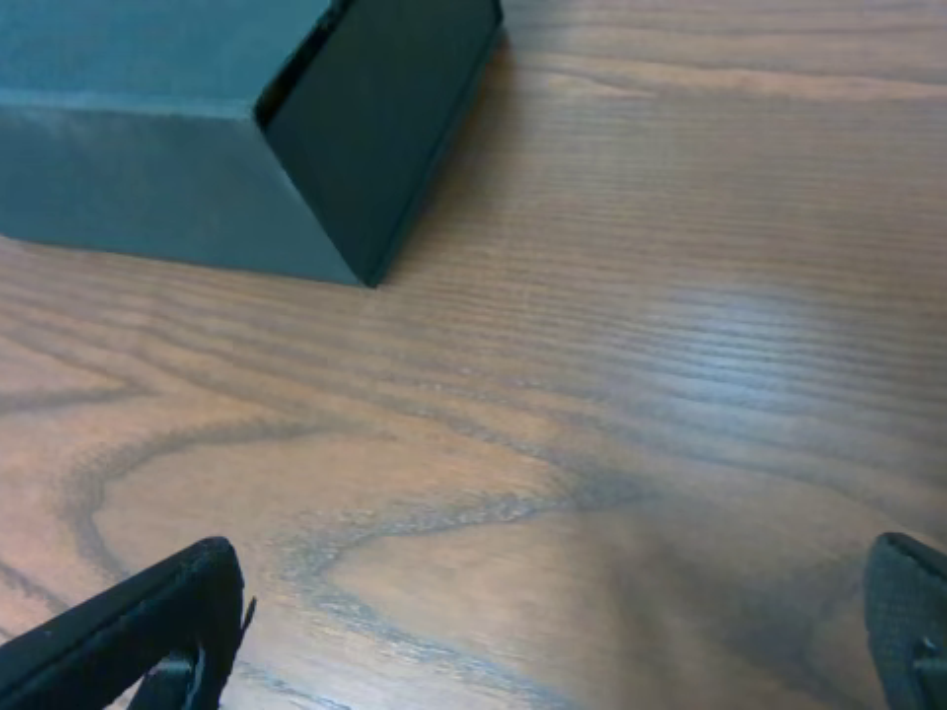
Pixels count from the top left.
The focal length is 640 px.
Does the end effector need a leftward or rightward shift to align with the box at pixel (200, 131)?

left

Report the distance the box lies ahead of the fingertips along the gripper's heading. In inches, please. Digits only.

4.9

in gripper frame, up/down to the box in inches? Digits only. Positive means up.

+2.1

